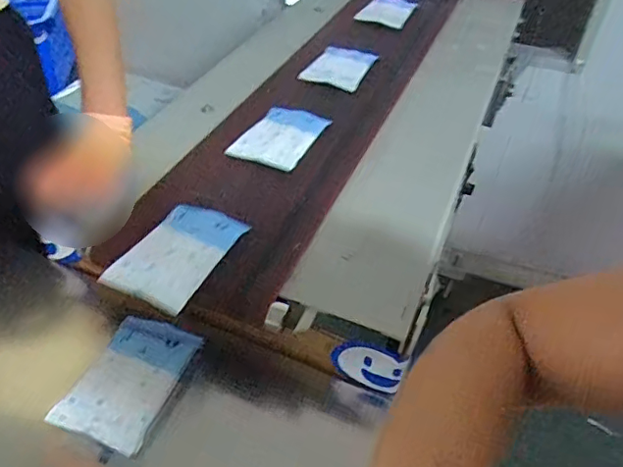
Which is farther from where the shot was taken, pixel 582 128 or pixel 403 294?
pixel 582 128

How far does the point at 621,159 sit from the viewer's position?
1383 millimetres

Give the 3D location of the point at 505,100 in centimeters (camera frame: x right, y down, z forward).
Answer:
(44.3, -30.4, 127.8)

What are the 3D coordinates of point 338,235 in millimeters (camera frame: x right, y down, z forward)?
(29, 3, 598)

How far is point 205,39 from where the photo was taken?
1.49 metres

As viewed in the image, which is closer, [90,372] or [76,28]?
[90,372]

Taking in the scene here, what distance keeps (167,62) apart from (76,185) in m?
1.04

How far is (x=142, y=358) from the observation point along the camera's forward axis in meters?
0.52

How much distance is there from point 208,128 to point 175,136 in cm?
8.3

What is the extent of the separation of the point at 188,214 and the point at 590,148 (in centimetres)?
114.4

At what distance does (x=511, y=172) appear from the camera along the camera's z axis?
1.46m

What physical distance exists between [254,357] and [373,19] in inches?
27.59

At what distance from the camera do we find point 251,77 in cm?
118.0

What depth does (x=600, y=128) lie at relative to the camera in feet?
4.29

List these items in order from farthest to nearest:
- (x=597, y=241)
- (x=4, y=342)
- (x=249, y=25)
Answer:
(x=597, y=241) > (x=249, y=25) > (x=4, y=342)

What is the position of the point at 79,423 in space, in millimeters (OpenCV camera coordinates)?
(-203, 167, 469)

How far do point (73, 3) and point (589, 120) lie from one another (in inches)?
45.04

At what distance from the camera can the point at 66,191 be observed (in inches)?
23.90

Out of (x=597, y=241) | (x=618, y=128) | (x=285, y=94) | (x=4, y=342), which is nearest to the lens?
(x=4, y=342)

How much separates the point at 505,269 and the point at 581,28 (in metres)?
0.70

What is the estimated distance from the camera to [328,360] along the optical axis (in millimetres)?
555

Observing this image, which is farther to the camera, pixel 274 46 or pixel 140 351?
pixel 274 46

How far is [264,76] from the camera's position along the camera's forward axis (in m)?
1.18
